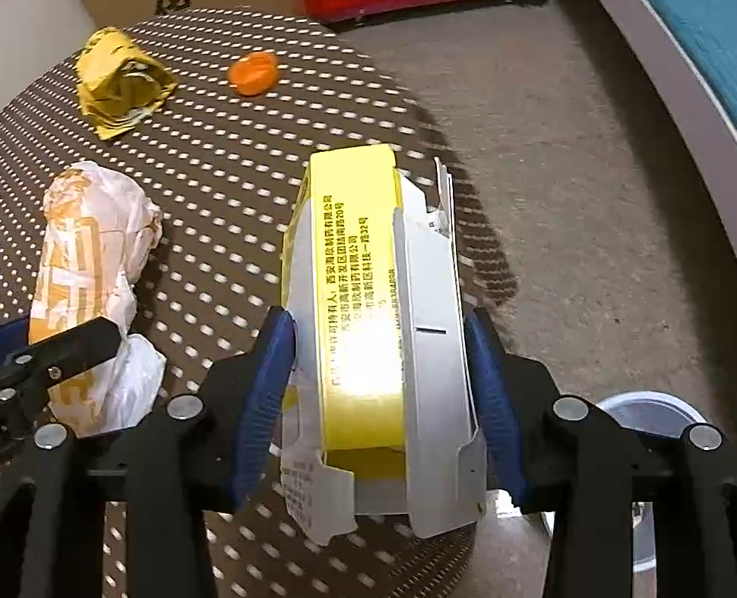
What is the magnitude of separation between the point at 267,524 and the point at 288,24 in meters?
0.30

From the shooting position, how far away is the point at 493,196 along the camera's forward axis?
3.266 ft

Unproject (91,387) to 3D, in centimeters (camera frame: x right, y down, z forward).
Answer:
(-11.2, 4.2, 16.7)

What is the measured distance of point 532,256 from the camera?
921 millimetres

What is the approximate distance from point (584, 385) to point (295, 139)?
29.77 inches

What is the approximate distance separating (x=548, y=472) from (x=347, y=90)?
225 mm

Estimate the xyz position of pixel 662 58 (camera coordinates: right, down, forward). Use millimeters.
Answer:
(529, -401, 630)

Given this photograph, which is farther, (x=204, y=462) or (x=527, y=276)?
(x=527, y=276)

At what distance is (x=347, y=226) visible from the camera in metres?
0.11

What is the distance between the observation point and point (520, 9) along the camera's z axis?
1228 mm

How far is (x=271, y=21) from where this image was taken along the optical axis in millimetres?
291

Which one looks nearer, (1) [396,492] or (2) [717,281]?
(1) [396,492]

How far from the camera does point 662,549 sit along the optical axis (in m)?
0.06

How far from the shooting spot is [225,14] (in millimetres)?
312

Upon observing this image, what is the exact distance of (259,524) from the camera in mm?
162

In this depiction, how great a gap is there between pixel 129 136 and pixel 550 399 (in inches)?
11.86

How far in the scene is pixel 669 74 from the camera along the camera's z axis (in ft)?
2.05

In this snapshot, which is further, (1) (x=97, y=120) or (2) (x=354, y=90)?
(1) (x=97, y=120)

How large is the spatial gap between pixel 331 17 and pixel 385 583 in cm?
149.8

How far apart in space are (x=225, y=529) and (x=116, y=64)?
26.7 centimetres

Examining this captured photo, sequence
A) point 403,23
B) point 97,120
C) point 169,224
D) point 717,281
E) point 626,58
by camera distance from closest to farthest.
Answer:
point 169,224 < point 97,120 < point 717,281 < point 626,58 < point 403,23

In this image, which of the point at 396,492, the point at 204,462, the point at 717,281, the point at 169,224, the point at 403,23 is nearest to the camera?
the point at 204,462

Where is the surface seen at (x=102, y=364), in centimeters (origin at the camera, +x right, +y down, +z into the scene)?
(-10.8, 3.2, 17.0)
